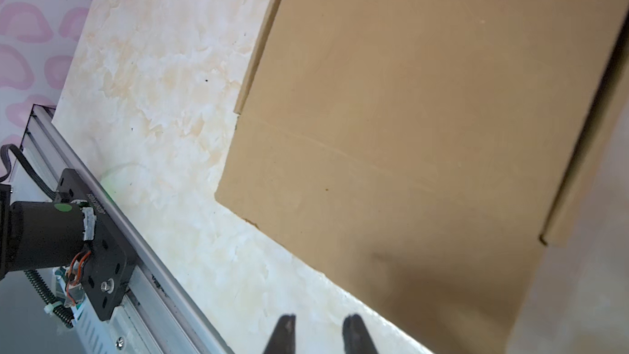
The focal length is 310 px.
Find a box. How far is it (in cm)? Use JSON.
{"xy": [463, 13], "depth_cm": 11.4}
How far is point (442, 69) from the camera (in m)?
0.12
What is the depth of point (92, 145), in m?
0.38
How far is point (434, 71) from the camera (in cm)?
11.7
